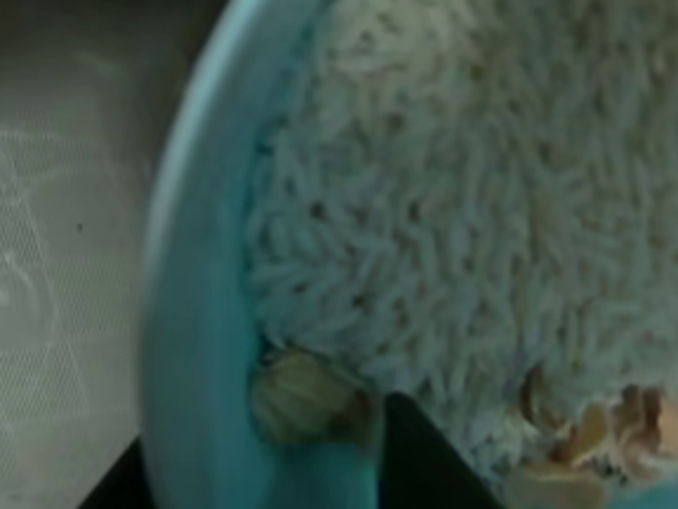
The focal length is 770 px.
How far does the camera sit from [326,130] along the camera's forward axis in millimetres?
99

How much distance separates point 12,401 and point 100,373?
1.4cm

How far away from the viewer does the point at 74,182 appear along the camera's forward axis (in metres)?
0.10

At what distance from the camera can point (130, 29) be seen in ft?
0.32

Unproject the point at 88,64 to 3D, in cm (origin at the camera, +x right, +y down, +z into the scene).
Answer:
(-3.4, -2.5, 9.8)

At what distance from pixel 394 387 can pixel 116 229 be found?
4.5 cm

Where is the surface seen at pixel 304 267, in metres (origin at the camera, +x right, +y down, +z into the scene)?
(-0.005, 0.002, 0.102)

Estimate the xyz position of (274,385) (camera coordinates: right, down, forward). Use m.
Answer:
(-0.009, 0.017, 0.101)

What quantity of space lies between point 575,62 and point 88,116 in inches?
2.58

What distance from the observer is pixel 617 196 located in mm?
107

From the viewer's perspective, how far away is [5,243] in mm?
106

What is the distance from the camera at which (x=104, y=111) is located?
0.10 m

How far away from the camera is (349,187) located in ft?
0.33

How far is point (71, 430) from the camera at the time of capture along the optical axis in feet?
0.39

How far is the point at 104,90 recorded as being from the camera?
99 mm

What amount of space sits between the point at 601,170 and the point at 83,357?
0.08 metres
